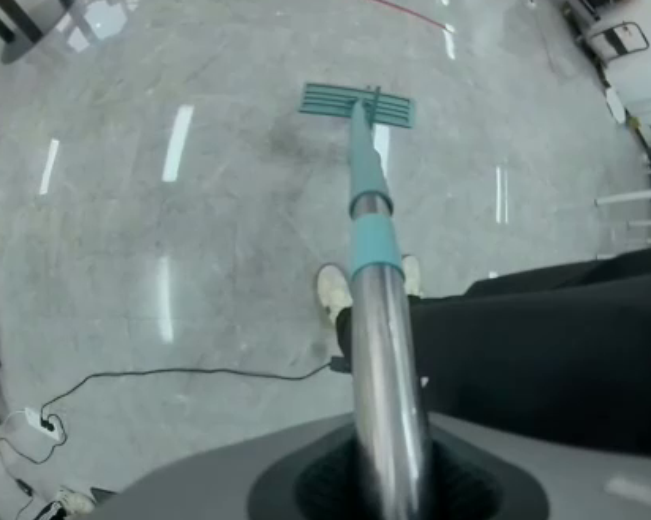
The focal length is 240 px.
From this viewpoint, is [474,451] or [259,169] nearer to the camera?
[474,451]

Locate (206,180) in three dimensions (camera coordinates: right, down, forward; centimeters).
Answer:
(-36.7, -24.4, 71.6)

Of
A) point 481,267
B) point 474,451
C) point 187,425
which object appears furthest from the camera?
point 481,267

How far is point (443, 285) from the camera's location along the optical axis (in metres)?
0.824

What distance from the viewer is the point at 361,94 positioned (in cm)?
63.7

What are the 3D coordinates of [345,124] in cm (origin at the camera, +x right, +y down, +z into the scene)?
(5.3, -47.7, 79.7)

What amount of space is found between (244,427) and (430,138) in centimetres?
127.3

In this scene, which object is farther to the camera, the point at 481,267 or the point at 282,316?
the point at 481,267

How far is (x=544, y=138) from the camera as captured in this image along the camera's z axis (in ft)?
3.234

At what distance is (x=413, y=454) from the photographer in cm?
7.1

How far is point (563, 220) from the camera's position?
98.5cm

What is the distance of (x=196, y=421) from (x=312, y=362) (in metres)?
0.452

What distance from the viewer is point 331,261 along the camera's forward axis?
77.3cm

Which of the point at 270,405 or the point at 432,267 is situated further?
the point at 432,267

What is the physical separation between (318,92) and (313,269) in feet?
1.728

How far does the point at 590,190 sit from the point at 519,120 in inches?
35.43

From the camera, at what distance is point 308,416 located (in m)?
0.735

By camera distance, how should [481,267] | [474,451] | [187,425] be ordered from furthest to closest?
[481,267] > [187,425] > [474,451]

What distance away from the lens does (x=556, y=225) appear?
971mm

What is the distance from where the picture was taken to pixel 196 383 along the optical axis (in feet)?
2.234

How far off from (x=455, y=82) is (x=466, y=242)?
2.527 ft

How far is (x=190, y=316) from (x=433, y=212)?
89.9 centimetres

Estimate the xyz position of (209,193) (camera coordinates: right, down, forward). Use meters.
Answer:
(-0.354, -0.204, 0.717)
